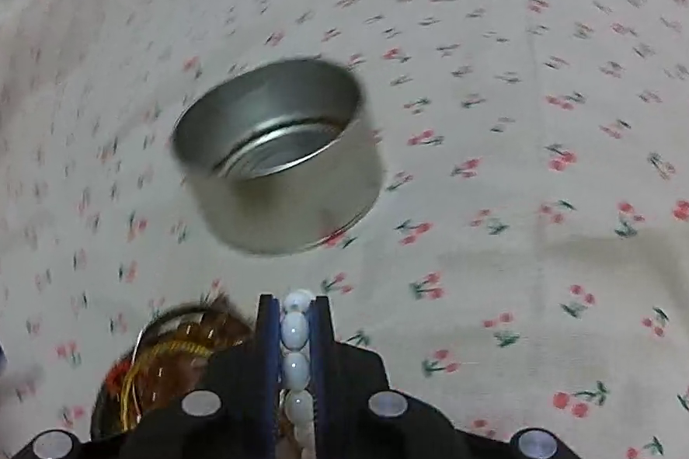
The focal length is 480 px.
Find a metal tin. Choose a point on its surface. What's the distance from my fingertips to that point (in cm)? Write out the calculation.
Where the fingertips would meet: pixel (298, 327), depth ≈ 12.9 cm
Metal tin: pixel (315, 167), depth ≈ 20.5 cm
Ahead = object depth - fingertip depth = 20.5 - 12.9 = 7.6 cm
Right of the fingertips ≈ 0.8 cm
Down from the fingertips ≈ -4.9 cm
Distance = √(ahead² + right² + down²) = √(7.6² + 0.8² + (-4.9)²) = 9.1 cm
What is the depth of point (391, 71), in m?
0.30
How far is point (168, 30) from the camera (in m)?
0.46
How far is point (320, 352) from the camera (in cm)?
10.1
